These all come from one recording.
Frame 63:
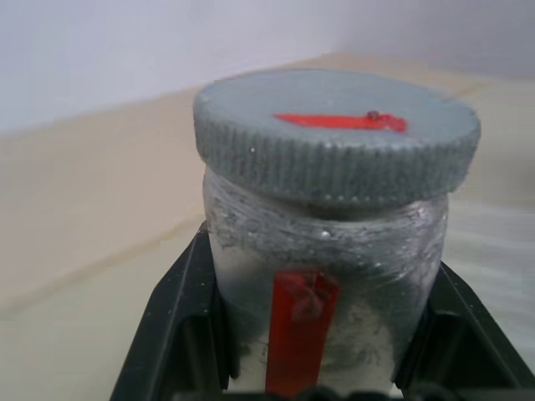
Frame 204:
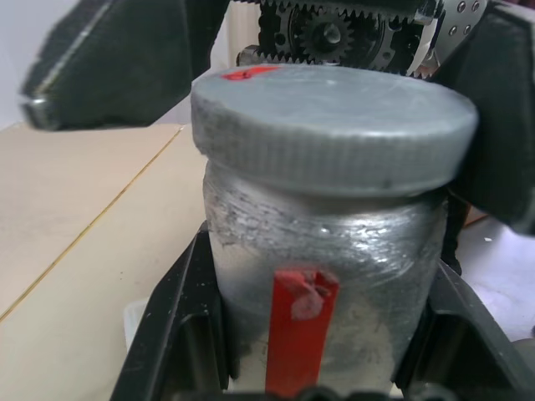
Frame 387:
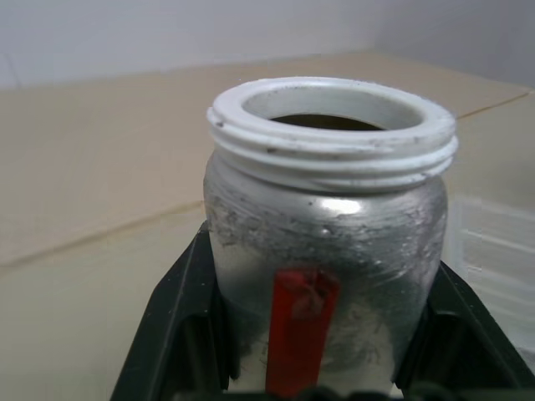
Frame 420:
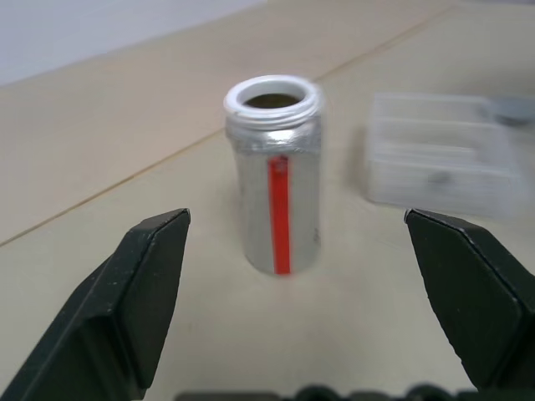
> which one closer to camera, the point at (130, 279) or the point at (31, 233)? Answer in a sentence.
Looking at the point at (130, 279) and the point at (31, 233), the camera sits closer to the point at (130, 279).
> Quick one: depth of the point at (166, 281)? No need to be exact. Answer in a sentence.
The distance between the lens and the point at (166, 281) is 8 centimetres.
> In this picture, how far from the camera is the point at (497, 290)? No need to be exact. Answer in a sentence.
In camera coordinates, the point at (497, 290) has a depth of 6 centimetres.
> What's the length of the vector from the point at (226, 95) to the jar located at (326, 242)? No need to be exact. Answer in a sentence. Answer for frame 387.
From the point at (226, 95) to the jar located at (326, 242) it is 3 centimetres.
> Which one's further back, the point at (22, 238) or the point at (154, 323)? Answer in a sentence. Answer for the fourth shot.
Of the pair the point at (22, 238) and the point at (154, 323), the one farther out is the point at (22, 238).
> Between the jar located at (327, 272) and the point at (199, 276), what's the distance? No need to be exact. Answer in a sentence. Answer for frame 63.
Between the jar located at (327, 272) and the point at (199, 276), the distance is 3 centimetres.
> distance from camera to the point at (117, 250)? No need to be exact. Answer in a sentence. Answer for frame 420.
In camera coordinates, the point at (117, 250) has a depth of 7 centimetres.
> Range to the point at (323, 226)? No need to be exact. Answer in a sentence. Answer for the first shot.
The distance from the camera to the point at (323, 226) is 5 centimetres.
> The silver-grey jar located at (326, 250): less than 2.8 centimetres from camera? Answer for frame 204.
no
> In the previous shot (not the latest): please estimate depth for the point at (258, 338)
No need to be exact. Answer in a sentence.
The distance from the camera to the point at (258, 338) is 6 centimetres.
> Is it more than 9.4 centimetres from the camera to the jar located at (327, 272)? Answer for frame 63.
no
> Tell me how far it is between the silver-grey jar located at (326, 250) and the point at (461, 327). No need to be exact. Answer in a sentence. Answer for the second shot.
The distance from the silver-grey jar located at (326, 250) to the point at (461, 327) is 3 centimetres.
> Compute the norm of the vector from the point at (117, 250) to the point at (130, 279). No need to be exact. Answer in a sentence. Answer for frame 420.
The estimated distance from the point at (130, 279) to the point at (117, 250) is 1 centimetre.
